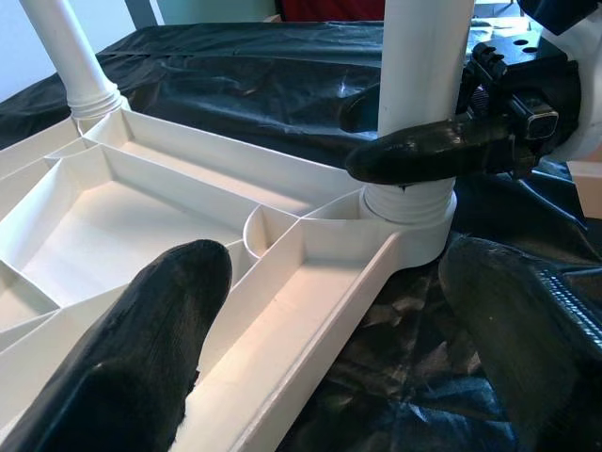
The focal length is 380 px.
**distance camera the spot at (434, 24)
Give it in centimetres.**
15.3 centimetres

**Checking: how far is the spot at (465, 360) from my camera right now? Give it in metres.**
0.176 metres

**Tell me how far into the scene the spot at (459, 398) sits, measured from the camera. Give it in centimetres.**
16.4 centimetres

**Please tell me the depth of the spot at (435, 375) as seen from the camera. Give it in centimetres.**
17.3 centimetres

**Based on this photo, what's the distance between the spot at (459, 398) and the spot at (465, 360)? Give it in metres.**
0.019 metres

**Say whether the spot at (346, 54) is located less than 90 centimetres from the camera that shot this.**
yes

